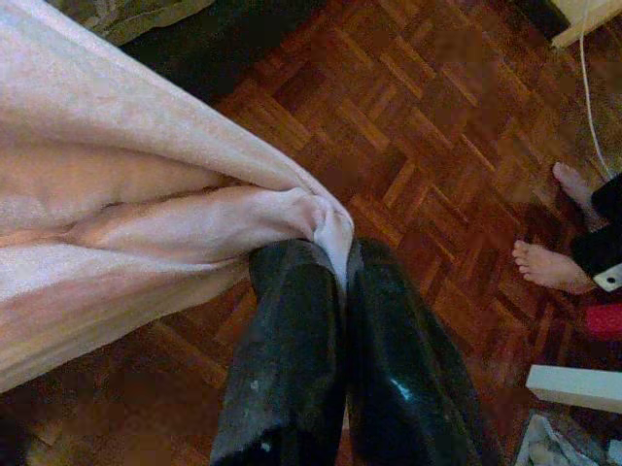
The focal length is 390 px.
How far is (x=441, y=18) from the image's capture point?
1086 millimetres

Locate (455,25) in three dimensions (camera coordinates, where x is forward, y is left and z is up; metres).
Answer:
(1.105, -0.420, 0.586)

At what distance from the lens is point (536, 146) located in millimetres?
1147

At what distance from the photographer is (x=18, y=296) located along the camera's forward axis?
0.264 ft

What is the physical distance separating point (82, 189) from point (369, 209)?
2.601ft

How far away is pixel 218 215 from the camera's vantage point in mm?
84

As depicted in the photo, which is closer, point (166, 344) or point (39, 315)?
point (39, 315)

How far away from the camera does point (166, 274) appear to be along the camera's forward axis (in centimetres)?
8.8

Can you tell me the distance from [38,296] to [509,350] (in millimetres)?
1036

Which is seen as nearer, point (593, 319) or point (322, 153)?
point (322, 153)

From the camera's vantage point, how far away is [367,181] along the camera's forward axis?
0.87m

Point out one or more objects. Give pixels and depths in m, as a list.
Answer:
- pink blanket [145,223]: 0.084 m
- wooden floor [418,126]: 0.960 m
- white box [579,386]: 0.883 m

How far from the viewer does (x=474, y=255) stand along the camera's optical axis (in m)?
0.94

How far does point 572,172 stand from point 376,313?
1382mm

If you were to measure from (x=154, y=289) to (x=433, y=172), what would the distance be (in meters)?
0.94

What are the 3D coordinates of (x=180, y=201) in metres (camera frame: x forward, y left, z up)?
(0.086, 0.028, 0.006)

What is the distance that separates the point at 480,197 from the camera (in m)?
0.99

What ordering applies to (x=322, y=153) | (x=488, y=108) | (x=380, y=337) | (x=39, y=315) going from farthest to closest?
(x=488, y=108), (x=322, y=153), (x=39, y=315), (x=380, y=337)
